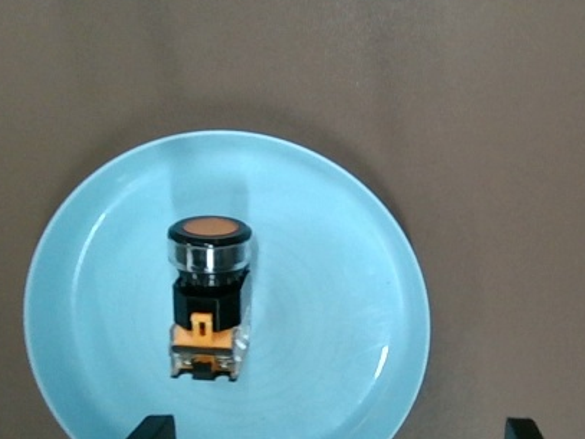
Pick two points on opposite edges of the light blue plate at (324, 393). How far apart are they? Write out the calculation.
Actual size ~ 18.5 cm
Edge pixels: (47, 226), (408, 410)
Size in the image = sqrt((408 - 47)**2 + (410 - 226)**2) = 405 px
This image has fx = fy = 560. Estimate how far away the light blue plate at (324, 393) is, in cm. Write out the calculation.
Depth = focal length * actual size / size in the image = 560 * 18.5 / 405 = 25.6 cm
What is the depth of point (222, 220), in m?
0.246
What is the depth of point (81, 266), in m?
0.260
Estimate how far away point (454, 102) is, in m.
0.261
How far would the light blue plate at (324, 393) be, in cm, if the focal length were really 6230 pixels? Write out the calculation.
Depth = focal length * actual size / size in the image = 6230 * 18.5 / 405 = 284.6 cm
